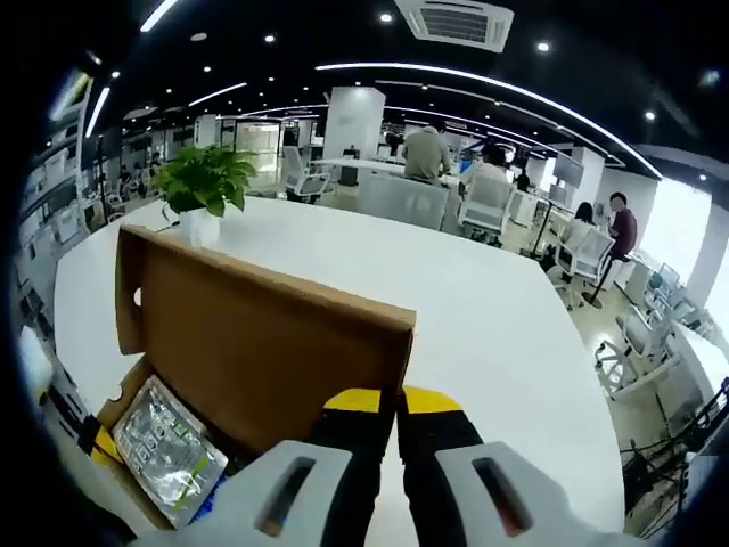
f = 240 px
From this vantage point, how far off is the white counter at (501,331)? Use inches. I'd estimate 18.4in.
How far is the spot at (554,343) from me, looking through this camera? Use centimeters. I'd estimate 44.3cm.
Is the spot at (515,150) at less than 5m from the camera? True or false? true
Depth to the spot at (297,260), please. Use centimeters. It's about 60.4cm away.
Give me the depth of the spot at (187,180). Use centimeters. I'd estimate 45.3cm.
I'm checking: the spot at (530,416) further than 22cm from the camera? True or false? true
